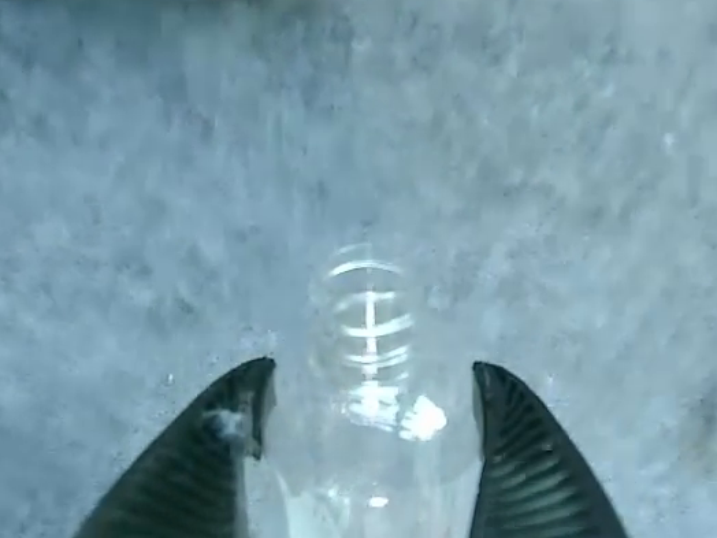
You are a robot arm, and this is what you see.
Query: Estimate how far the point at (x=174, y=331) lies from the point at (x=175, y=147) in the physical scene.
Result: approx. 54 millimeters
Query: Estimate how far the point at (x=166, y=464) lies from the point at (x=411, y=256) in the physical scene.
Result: approx. 105 millimeters
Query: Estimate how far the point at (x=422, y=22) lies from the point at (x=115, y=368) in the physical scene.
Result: approx. 132 millimeters
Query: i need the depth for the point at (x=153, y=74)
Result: approx. 166 millimeters
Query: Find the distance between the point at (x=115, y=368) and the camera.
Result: approx. 186 millimeters
